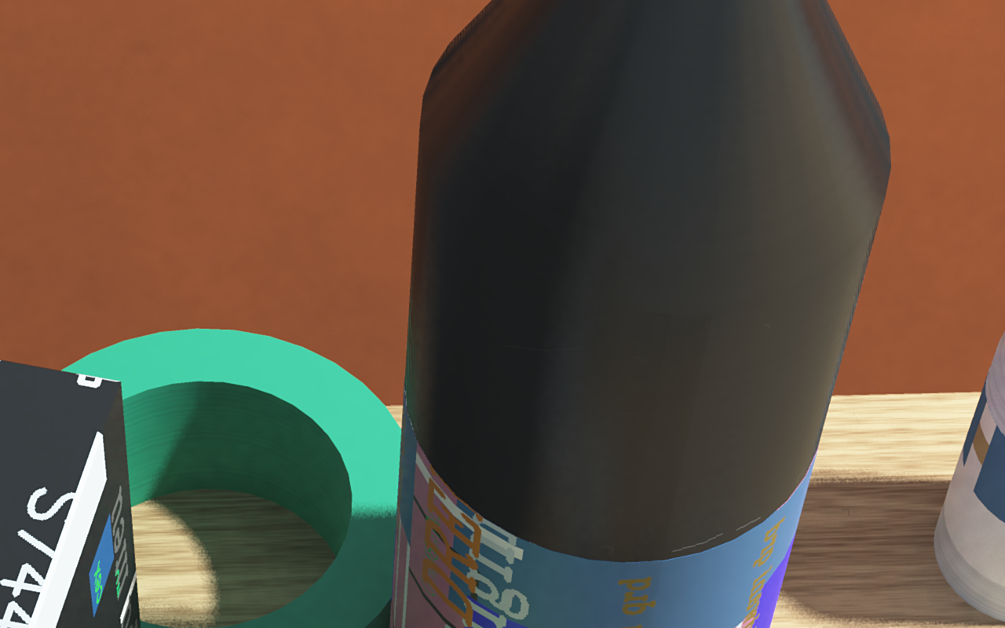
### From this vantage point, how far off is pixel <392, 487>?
Around 64.4 cm.

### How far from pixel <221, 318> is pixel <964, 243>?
The distance is about 33.1 cm.

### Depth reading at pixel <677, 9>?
Approximately 42.5 cm.

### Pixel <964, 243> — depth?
113.0 cm.

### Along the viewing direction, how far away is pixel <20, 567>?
Looks like 43.5 cm.

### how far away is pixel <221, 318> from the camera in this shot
Looks like 112.9 cm.

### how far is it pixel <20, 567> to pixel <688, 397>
Around 12.3 cm.

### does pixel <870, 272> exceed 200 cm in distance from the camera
No

